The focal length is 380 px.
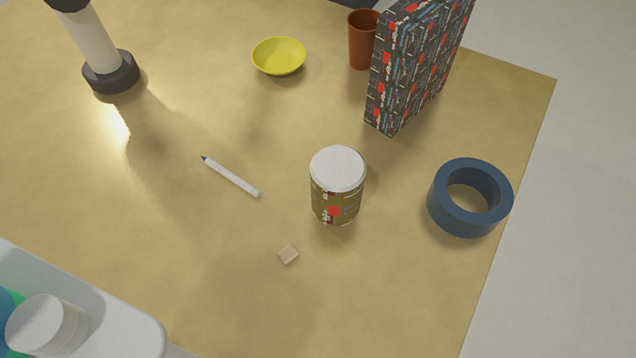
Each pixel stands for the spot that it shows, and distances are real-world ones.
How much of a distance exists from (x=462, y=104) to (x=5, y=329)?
2.260 feet

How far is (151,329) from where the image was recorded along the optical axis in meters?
0.193

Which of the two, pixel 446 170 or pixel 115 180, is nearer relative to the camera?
pixel 446 170

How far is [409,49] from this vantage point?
495mm

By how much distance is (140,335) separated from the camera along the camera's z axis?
191 millimetres

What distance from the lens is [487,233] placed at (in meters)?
0.546

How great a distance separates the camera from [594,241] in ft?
4.278

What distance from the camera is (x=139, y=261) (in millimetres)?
538

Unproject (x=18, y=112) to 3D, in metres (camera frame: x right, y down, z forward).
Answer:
(-0.543, -0.120, 0.688)

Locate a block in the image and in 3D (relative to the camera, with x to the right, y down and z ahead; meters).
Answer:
(287, 254), at (-0.042, 0.105, 0.529)

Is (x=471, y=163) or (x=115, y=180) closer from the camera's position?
(x=471, y=163)

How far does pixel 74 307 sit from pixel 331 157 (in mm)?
350

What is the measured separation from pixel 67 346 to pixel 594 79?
2.127 metres

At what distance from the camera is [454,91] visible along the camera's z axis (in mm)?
707

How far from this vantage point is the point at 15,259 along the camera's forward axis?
21.3cm

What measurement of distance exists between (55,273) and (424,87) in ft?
1.842

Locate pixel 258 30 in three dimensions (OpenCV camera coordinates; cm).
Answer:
(-12.6, -31.6, 80.7)

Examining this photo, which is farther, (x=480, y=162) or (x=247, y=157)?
(x=247, y=157)

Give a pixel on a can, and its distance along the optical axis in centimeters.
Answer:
(336, 184), 47.4 centimeters

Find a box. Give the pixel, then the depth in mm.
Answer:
(412, 58), 508 mm
